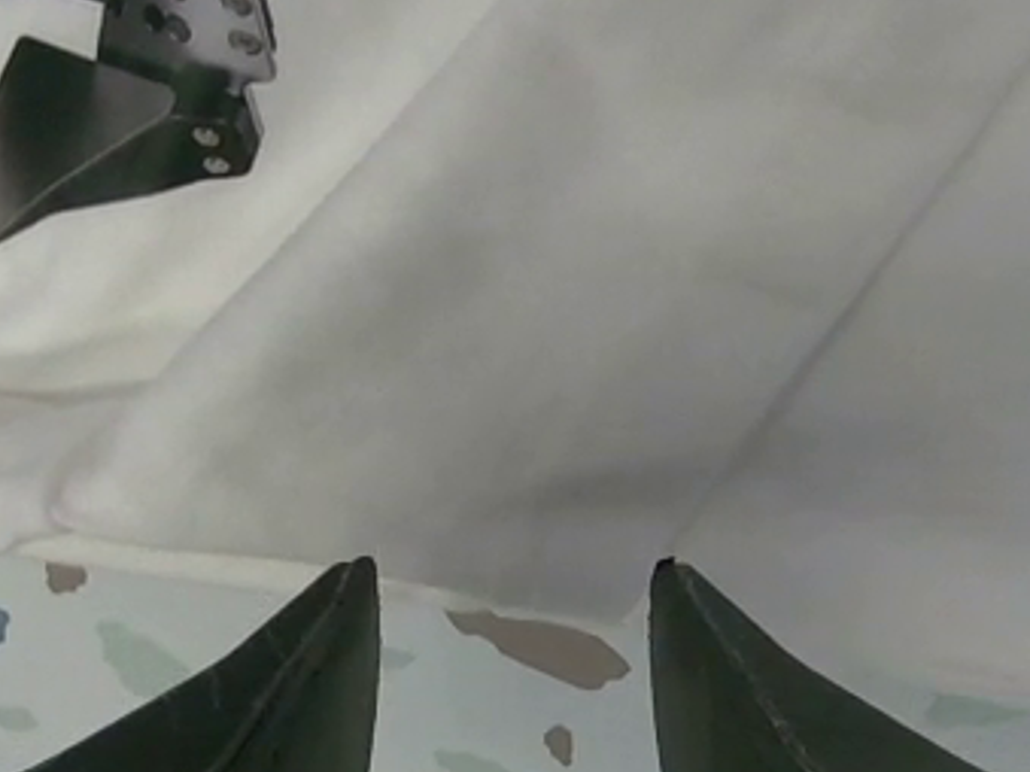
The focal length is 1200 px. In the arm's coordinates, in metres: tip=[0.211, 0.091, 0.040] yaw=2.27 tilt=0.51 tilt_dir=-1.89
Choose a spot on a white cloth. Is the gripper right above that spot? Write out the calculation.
White cloth: pixel (873, 162)
Spot straight below the gripper: (574, 478)
Error right in the picture ≈ 0.038 m
Error up in the picture ≈ 0.049 m
Picture right, in the arm's axes = (cos(yaw), sin(yaw)) = (cos(2.27), sin(2.27)) = (-0.644, 0.765)
Picture up, in the arm's axes = (-sin(yaw), cos(yaw)) = (-0.765, -0.644)
Move = error right · picture right + error up · picture up = 0.038 · (-0.644, 0.765) + 0.049 · (-0.765, -0.644) = (-0.062, -0.002) m
Goal = tip + move = (0.211, 0.091) + (-0.062, -0.002) = (0.149, 0.089) m
Length of the move = √((-0.062)² + (-0.002)²) = 0.062 m
Lined up (within 0.02 m)? 0.062 ≥ 0.02, so no
